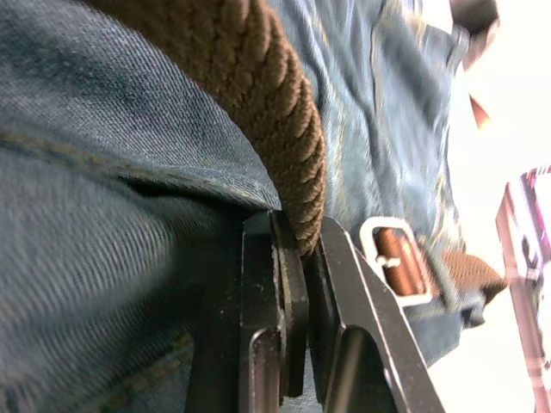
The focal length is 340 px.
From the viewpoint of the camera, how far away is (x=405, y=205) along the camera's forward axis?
0.635ft

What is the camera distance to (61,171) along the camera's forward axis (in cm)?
6.7

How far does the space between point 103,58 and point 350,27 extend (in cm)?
16.7

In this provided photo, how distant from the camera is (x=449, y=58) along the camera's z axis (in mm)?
320

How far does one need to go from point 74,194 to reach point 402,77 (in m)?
0.245

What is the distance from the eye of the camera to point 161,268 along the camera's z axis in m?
0.074

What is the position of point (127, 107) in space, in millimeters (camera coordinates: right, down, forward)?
(-37, -24, 85)

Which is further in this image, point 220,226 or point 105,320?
point 220,226

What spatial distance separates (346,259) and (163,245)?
0.130 ft

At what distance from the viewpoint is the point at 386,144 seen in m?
0.198

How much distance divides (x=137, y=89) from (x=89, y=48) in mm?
14

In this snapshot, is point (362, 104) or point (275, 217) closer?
point (275, 217)

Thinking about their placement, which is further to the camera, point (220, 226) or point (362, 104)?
point (362, 104)

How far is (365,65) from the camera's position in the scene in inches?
8.30

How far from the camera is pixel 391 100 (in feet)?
0.746

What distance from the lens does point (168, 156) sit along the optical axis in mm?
90

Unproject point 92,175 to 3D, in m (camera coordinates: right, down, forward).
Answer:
(-0.038, -0.006, 0.071)

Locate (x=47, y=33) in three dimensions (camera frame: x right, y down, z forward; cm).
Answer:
(-4.8, -3.6, 7.1)

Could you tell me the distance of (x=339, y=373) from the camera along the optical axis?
0.197 ft

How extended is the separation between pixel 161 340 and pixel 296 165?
2.02 inches

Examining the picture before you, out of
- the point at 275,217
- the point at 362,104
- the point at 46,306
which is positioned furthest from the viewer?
the point at 362,104

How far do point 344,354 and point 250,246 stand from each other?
0.027m

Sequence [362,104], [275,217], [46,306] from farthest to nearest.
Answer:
[362,104] → [275,217] → [46,306]
